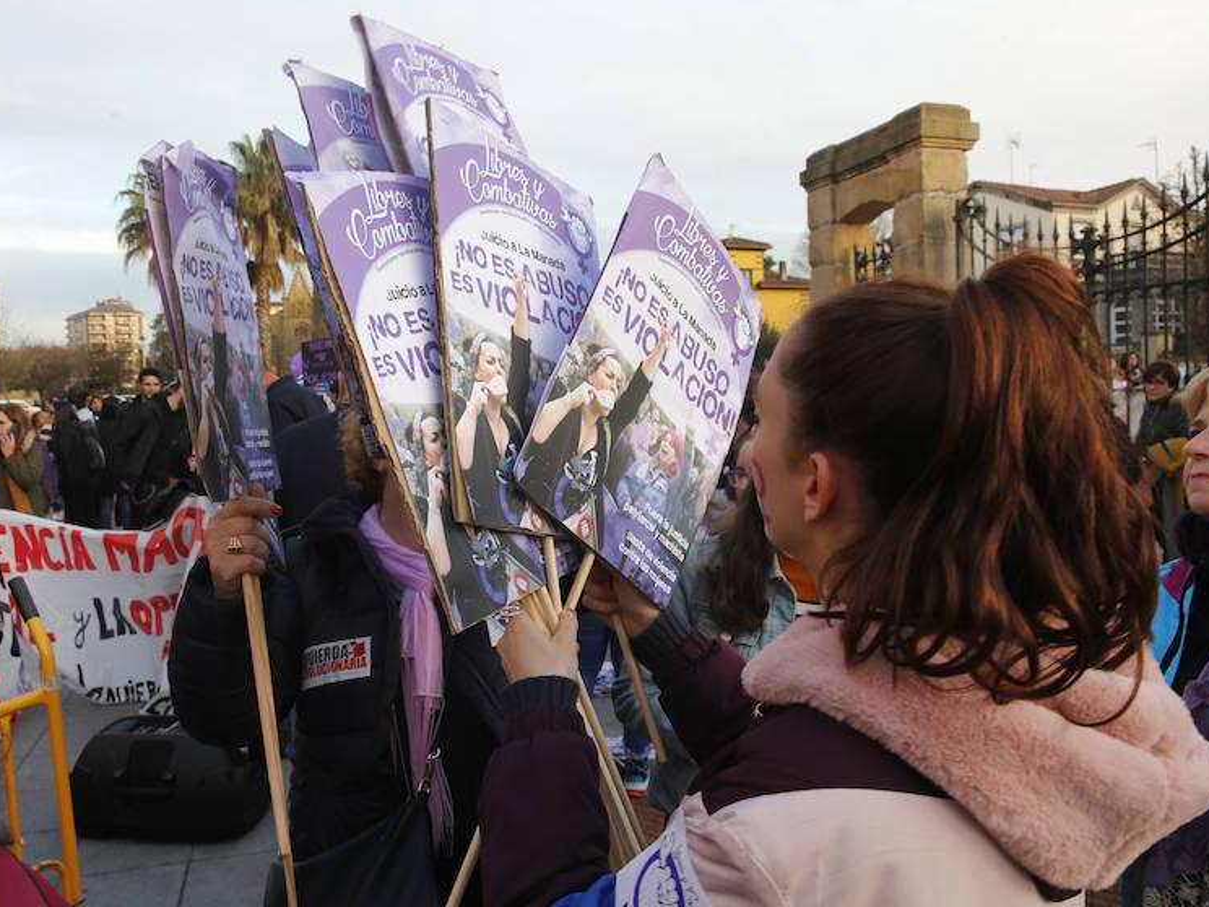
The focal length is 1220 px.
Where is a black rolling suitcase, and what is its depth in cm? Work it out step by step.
Location: (164, 784)
Endpoints: (72, 774), (268, 795)
Apparent size = √((268 - 72)² + (795 - 774)²) = 197 px
True size ≈ 57.8 cm
Distance = focal length × true size / apparent size = 1220 × 57.8 / 197 = 357.9 cm
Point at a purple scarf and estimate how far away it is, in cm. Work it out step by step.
Location: (416, 663)
Endpoints: (377, 504), (446, 842)
Apparent size = √((446 - 377)² + (842 - 504)²) = 345 px
True size ≈ 50.3 cm
Distance = focal length × true size / apparent size = 1220 × 50.3 / 345 = 177.9 cm
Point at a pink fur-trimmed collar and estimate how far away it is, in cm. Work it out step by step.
Location: (1019, 751)
Endpoints: (749, 663), (1204, 810)
Apparent size = √((1204 - 749)² + (810 - 663)²) = 478 px
True size ≈ 41.5 cm
Distance = focal length × true size / apparent size = 1220 × 41.5 / 478 = 105.9 cm
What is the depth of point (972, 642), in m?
1.065
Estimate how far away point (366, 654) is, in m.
1.804
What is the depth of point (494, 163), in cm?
159.7
